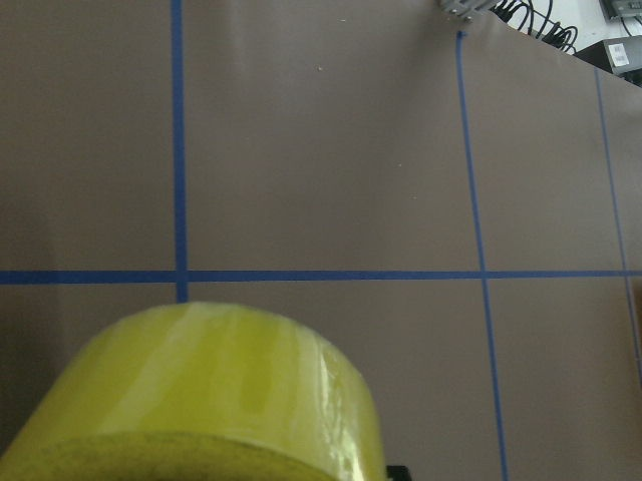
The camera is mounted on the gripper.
[request] How far back from point (40, 154) is point (374, 85) along the optical axis? (in cm) Roughly is fine.
[reply] 19
[request] How far is point (453, 418) from where the picture was taken? (in cm) Roughly is fine.
[reply] 53
[request] Not the pixel distance, the real one: how far is point (510, 227) from point (40, 154)? (in cm) Roughly is fine.
[reply] 55
[request] How far off is point (169, 102) from whoever took this picture? (in cm) Roughly is fine.
[reply] 42
[request] How far does point (97, 247) sit from point (374, 85)? (in cm) Roughly is fine.
[reply] 36
[request] How much distance separates the camera from point (510, 227)? (in cm) Roughly is fine.
[reply] 64
[request] For this image, is point (157, 135) less than 90cm away from the camera?
[reply] Yep
